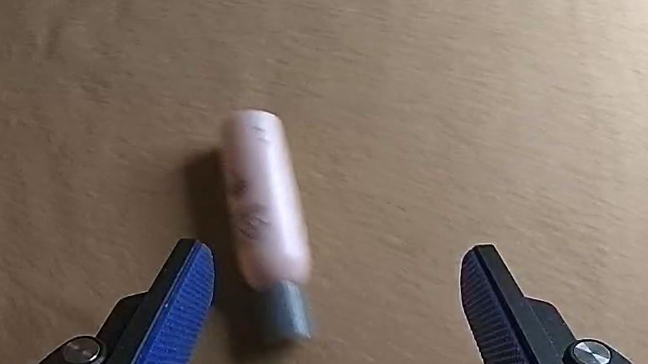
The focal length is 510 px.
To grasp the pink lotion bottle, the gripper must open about 2.1 centimeters.
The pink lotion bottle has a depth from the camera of 14.1 centimeters.
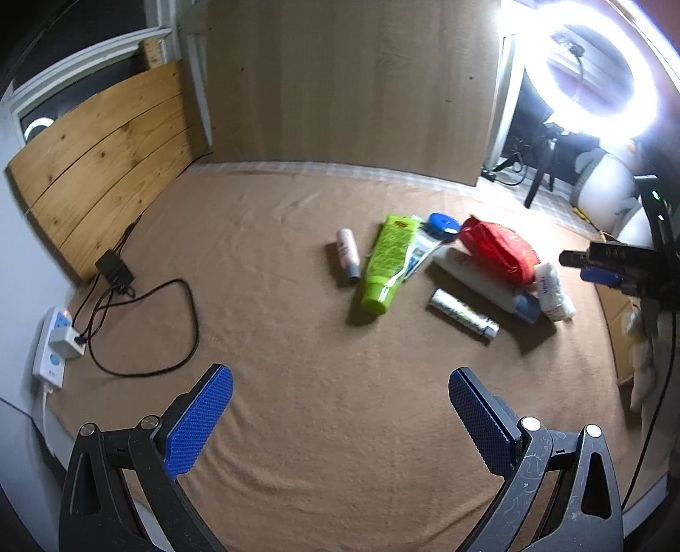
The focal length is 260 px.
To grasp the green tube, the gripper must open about 4.2 centimeters.
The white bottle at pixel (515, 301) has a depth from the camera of 24.0 centimeters.
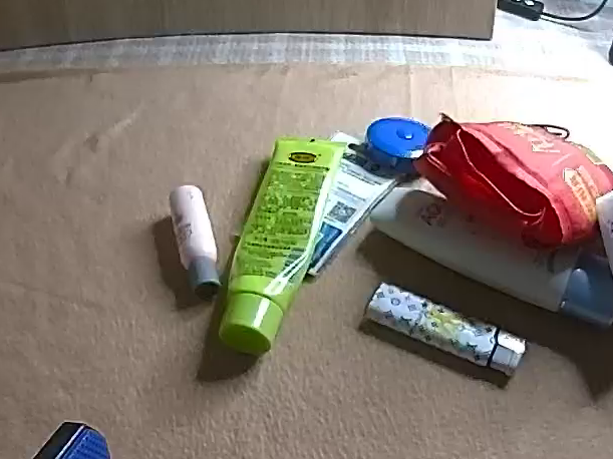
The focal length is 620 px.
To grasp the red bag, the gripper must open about 9.8 centimeters.
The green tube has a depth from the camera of 34.5 centimeters.
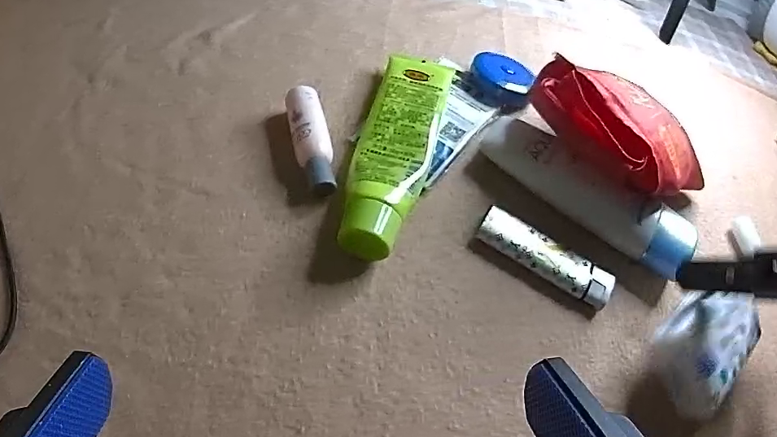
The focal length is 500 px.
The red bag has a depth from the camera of 23.5 centimeters.
